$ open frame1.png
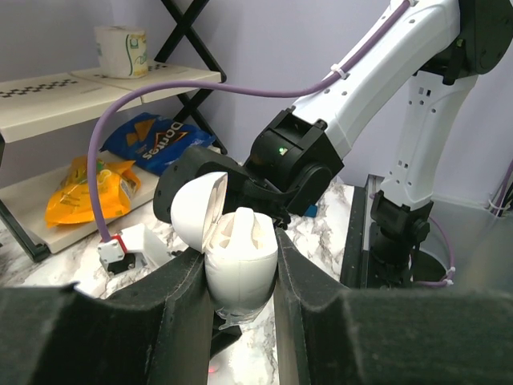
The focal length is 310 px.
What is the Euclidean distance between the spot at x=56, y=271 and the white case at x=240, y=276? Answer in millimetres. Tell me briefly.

Looks like 542 mm.

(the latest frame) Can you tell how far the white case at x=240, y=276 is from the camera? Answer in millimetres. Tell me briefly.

Its depth is about 92 mm.

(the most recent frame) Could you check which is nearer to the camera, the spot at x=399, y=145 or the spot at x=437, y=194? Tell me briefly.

The spot at x=399, y=145 is in front.

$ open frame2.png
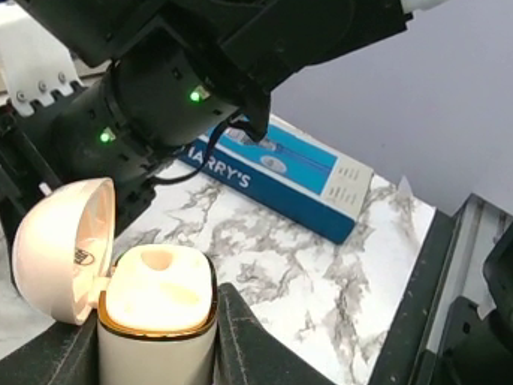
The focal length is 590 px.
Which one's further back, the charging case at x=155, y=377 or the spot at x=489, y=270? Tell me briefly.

The spot at x=489, y=270 is farther.

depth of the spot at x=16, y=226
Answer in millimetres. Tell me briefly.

Somewhere near 342 mm.

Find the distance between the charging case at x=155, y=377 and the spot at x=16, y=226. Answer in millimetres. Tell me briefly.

274 mm or so.

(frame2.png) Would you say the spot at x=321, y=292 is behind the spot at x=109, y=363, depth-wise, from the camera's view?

Yes.

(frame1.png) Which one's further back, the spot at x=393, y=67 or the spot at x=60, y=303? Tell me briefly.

That's the spot at x=393, y=67.

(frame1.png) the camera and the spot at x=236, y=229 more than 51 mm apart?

Yes.

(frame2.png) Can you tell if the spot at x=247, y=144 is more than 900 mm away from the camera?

No.

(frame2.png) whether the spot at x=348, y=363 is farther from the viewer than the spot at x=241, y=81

Yes.

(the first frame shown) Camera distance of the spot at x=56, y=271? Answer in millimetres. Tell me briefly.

Around 512 mm.

